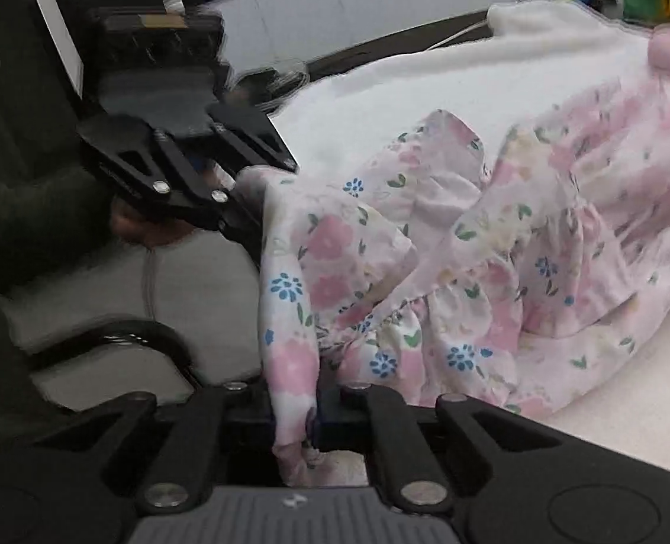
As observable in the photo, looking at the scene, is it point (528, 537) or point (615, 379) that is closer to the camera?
point (528, 537)

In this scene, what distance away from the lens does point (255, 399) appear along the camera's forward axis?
0.100 metres

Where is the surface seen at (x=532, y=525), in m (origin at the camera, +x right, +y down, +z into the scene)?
(0.027, 0.034, 0.048)

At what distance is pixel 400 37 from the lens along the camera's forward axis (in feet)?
2.661

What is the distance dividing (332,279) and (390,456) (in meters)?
0.086

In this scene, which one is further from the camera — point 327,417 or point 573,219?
point 573,219

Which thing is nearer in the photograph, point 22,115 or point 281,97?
point 281,97

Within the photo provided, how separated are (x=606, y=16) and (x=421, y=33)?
395mm

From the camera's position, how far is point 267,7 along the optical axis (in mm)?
1785

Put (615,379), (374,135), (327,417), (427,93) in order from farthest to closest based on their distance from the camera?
(427,93)
(374,135)
(615,379)
(327,417)

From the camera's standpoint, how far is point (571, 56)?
47.3cm

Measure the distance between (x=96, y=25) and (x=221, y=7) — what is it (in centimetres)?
189.0

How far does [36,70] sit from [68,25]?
12.29 inches

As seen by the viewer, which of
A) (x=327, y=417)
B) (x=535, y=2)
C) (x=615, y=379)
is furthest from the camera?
(x=535, y=2)

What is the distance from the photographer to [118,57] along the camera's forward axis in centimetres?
21.0

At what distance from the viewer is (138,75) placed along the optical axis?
0.745 feet

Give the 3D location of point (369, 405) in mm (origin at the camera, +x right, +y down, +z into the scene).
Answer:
(8, 29, 94)

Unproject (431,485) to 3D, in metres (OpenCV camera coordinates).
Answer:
(0.015, 0.031, 0.059)

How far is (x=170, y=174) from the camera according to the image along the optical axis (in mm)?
194

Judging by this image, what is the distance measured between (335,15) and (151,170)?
2.107 meters

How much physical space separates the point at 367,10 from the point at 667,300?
2239 millimetres

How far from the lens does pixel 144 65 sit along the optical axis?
0.226 m

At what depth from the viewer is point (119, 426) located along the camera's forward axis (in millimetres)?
70
